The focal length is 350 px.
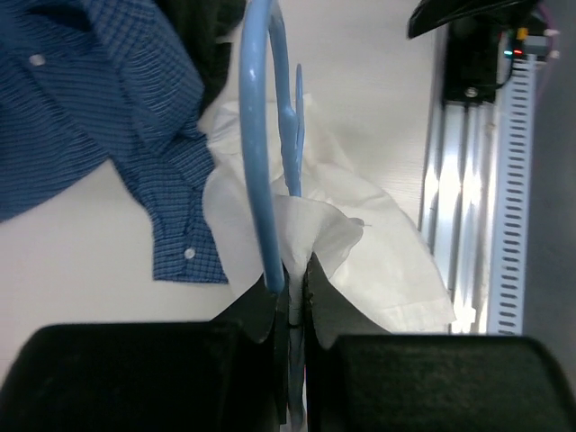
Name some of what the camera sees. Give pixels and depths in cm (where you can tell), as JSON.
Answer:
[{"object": "shirt", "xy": [377, 242], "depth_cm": 40.8}, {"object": "hanger", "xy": [256, 134]}]

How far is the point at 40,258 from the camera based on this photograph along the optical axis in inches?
19.51

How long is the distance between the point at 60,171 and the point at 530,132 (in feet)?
2.134

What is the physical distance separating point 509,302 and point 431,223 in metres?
0.130

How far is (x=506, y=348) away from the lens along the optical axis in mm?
33

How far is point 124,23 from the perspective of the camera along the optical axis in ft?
0.896

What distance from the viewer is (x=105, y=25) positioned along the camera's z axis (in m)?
0.274

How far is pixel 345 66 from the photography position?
50.2cm

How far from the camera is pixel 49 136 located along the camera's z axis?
513 mm

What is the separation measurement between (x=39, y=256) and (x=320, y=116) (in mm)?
447

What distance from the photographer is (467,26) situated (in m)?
0.442

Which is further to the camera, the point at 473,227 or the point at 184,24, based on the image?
the point at 473,227

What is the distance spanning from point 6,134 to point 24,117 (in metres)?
0.040

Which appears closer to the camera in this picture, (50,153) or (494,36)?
(494,36)

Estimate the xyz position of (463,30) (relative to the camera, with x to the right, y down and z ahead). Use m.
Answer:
(0.222, -0.241, 0.450)

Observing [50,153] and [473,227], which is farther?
[50,153]

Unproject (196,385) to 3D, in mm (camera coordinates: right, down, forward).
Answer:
(-9, 15, 31)

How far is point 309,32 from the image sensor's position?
51.9 centimetres
